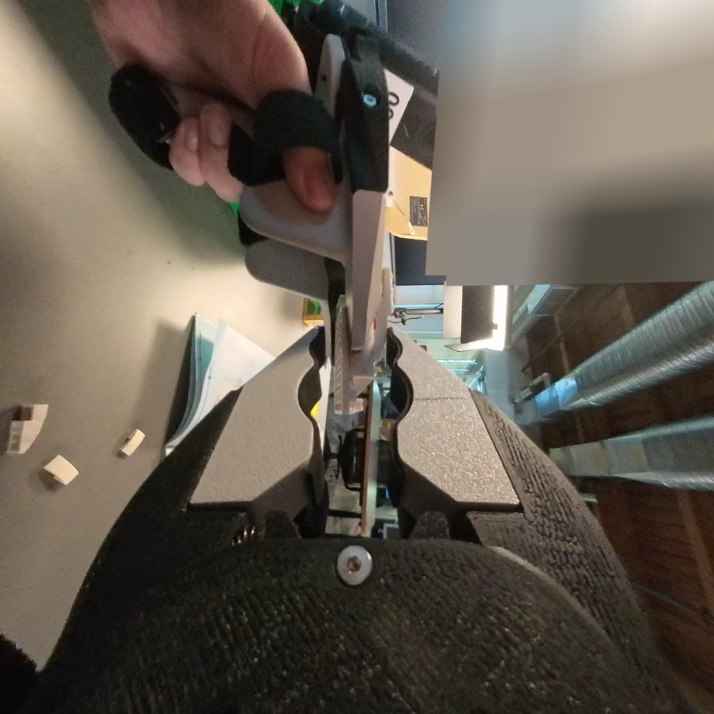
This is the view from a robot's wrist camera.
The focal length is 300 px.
Q: Who's closer to the camera, the lego assembly near (340, 370) or the point at (37, 623)?
A: lego assembly near (340, 370)
Q: Distance of the lego assembly near (340, 370) relative to the point at (679, 564), in feet?
A: 14.0
Q: Determine whether the point at (295, 363) is located at a distance greater than 0.8 ft from the camera.
A: nope
Q: Does the point at (554, 438) sit beyond the 10 ft mark from the camera?
A: yep
Q: How far off is the point at (687, 618) from whoever took this picture, in feet?
A: 8.5
Q: Give the depth of the point at (649, 295) relative to the camera. Use feet.
A: 9.2
Q: Guess how far the point at (672, 460) is from the lens. Use feet.
A: 6.9
